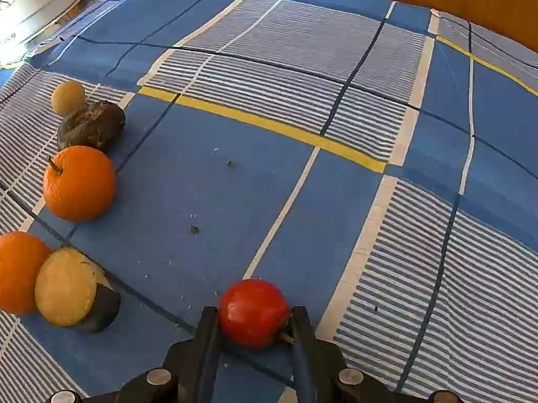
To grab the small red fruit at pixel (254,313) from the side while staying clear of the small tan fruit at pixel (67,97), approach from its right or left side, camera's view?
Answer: right
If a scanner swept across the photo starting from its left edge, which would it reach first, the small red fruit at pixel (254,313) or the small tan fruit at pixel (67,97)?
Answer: the small tan fruit
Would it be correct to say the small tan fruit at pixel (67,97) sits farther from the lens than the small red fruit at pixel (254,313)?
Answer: yes
